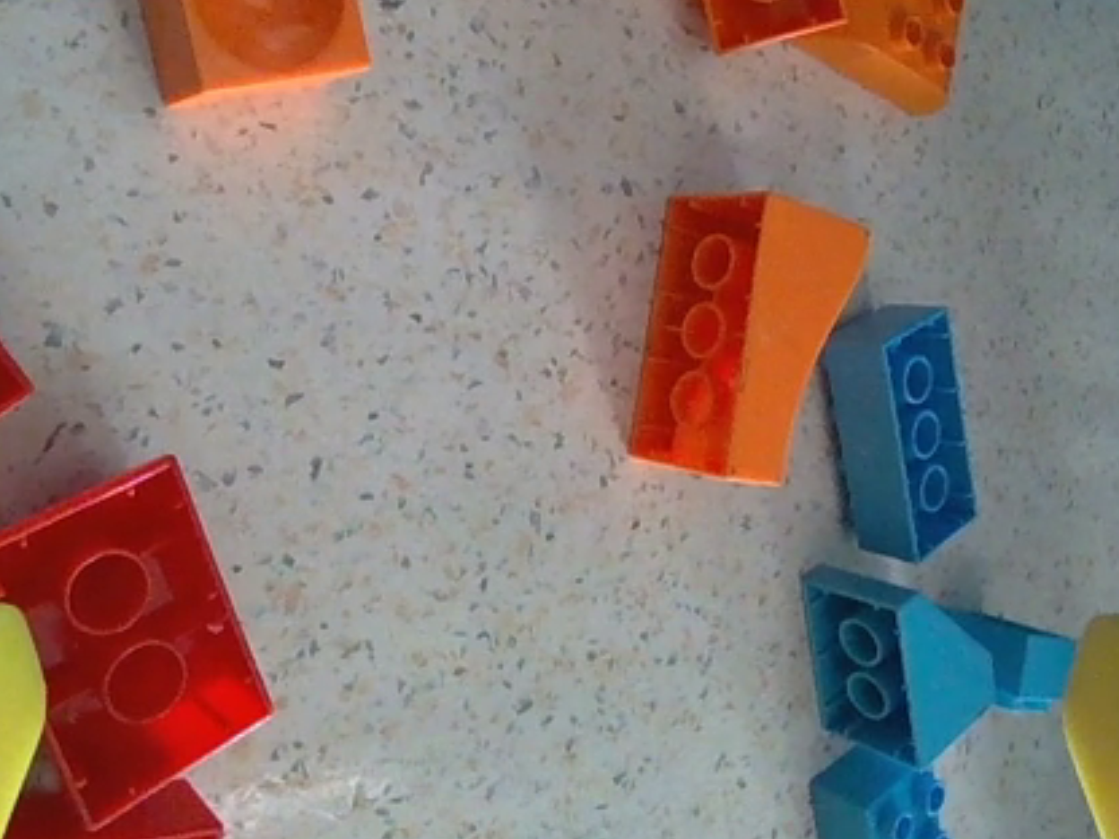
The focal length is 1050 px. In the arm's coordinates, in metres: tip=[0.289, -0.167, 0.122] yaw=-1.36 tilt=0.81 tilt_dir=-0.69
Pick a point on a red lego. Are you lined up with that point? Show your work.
Red lego: at (154, 684)
Spot straight below the gripper: (193, 500)
Gap right in the picture ≈ -0.005 m
Gap up in the picture ≈ -0.029 m
Picture right, in the arm's axes = (cos(yaw), sin(yaw)) = (cos(-1.36), sin(-1.36)) = (0.209, -0.978)
Picture up, in the arm's axes = (-sin(yaw), cos(yaw)) = (0.978, 0.209)
Move = gap right * picture right + gap up * picture up = -0.005 * (0.209, -0.978) + (-0.029) * (0.978, 0.209) = (-0.029, -0.001) m
Target = tip + move = (0.289, -0.167) + (-0.029, -0.001) = (0.260, -0.168) m
Length of the move = sqrt((-0.029)^2 + (-0.001)^2) = 0.029 m
Lined up (within 0.02 m)? 0.029 >= 0.02, so no
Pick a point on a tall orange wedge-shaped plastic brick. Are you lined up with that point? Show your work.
Tall orange wedge-shaped plastic brick: at (759, 270)
Spot straight below the gripper: (193, 500)
Gap right in the picture ≈ 0.121 m
Gap up in the picture ≈ 0.036 m
Picture right, in the arm's axes = (cos(yaw), sin(yaw)) = (cos(-1.36), sin(-1.36)) = (0.209, -0.978)
Picture up, in the arm's axes = (-sin(yaw), cos(yaw)) = (0.978, 0.209)
Move = gap right * picture right + gap up * picture up = 0.121 * (0.209, -0.978) + 0.036 * (0.978, 0.209) = (0.060, -0.111) m
Target = tip + move = (0.289, -0.167) + (0.060, -0.111) = (0.349, -0.278) m
Length of the move = sqrt(0.060^2 + (-0.111)^2) = 0.126 m
Lined up (within 0.02 m)? 0.126 >= 0.02, so no
